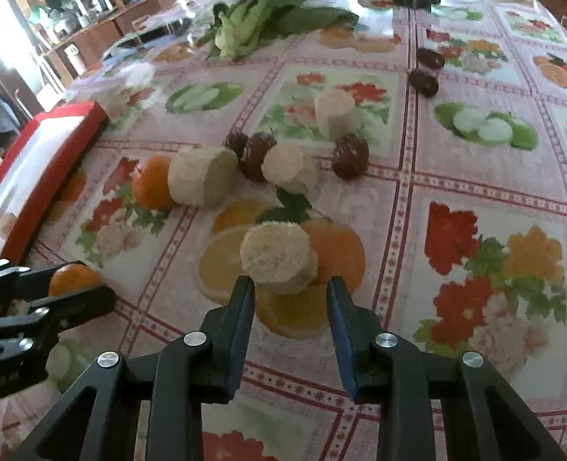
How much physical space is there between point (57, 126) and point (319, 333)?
1.390ft

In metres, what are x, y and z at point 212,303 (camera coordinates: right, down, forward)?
(-0.036, 0.038, 0.144)

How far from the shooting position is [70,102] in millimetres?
345

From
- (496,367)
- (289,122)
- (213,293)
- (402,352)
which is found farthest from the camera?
(289,122)

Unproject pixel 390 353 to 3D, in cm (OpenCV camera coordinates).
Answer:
(2.9, 3.4, 7.1)

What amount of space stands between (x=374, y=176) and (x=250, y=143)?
0.249 ft

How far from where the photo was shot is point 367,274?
13.4 centimetres

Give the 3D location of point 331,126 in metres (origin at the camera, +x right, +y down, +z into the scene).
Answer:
(0.029, -0.062, 0.164)

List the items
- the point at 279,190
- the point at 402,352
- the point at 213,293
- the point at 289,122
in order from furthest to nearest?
the point at 289,122 > the point at 279,190 > the point at 213,293 > the point at 402,352

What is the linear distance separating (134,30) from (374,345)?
68.8cm

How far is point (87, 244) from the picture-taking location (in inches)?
7.25

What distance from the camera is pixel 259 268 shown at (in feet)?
0.34

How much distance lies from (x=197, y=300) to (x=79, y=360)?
98 millimetres

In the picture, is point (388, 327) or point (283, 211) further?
point (283, 211)

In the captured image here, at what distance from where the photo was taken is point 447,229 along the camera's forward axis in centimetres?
13.4

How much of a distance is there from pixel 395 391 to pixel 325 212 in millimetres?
109

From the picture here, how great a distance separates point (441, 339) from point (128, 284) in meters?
0.17

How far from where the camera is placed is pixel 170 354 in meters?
0.07

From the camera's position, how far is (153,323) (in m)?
0.14

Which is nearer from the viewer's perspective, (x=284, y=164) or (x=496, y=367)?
(x=496, y=367)

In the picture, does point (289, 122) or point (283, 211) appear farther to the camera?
point (289, 122)

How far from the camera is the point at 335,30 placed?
0.853ft

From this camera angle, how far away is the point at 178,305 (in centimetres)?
14.6
